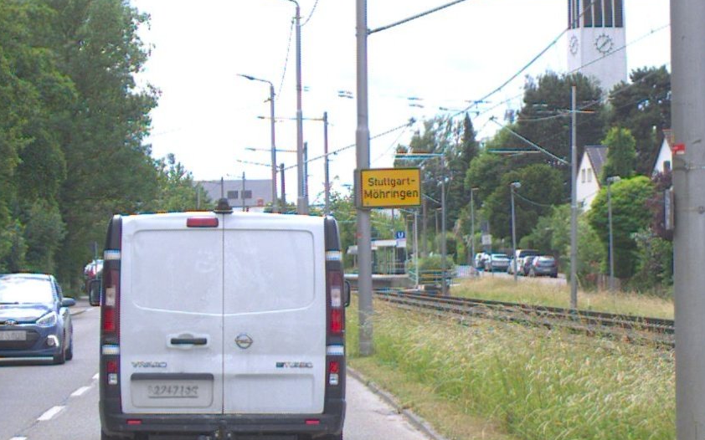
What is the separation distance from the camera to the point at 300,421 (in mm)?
20460

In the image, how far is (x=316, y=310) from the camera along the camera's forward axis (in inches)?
808

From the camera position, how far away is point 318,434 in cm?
2036

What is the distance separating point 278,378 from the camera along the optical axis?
67.1 ft

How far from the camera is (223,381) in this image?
67.0 ft

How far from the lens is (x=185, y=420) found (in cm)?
2040

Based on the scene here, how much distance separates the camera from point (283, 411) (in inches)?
805

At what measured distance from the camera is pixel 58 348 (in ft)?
153

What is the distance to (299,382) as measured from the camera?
2047cm
